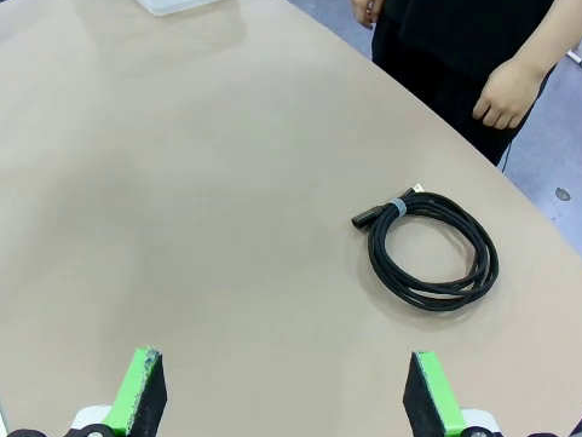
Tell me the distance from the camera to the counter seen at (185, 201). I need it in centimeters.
Relative to the camera, the counter seen at (185, 201) sits at a depth of 44.9 centimeters.

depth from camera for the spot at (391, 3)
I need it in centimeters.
From where the picture was taken, the spot at (391, 3) is about 76.8 centimeters away.

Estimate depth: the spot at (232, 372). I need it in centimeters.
The image puts the spot at (232, 372) at a depth of 34.9 centimeters.

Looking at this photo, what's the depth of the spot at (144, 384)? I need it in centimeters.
The z-distance from the camera to the spot at (144, 384) is 10.8 centimeters.

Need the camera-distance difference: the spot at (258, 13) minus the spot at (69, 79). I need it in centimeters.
The extra depth of the spot at (258, 13) over the spot at (69, 79) is 12.0 centimeters.

